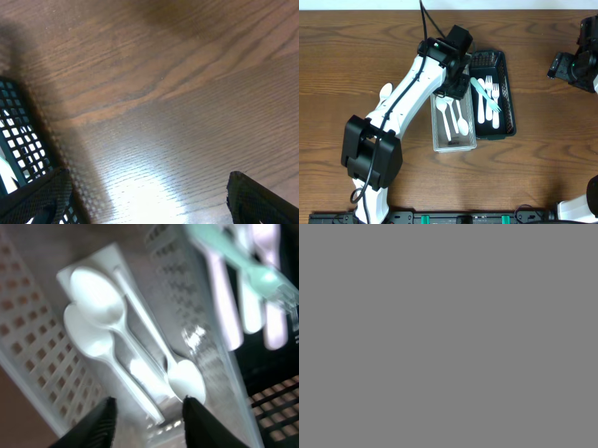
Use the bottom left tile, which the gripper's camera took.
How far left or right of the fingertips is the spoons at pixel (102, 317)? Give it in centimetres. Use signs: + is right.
-4.0

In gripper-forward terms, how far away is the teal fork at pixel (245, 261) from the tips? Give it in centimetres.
12.1

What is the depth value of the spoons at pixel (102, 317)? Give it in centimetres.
18.6

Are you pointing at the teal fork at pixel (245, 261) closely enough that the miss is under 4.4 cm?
no

